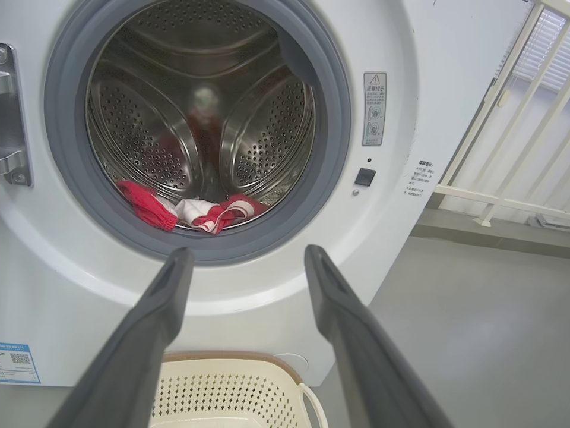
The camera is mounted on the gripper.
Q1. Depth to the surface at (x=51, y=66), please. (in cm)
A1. 23.0

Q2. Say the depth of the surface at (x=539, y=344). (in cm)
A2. 92.6

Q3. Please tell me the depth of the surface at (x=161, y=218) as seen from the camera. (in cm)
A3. 37.7

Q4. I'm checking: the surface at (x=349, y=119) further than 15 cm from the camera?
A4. yep

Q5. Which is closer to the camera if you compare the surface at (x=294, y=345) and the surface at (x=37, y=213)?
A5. surface at (x=37, y=213)

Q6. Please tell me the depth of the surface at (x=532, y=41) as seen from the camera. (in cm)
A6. 107.7

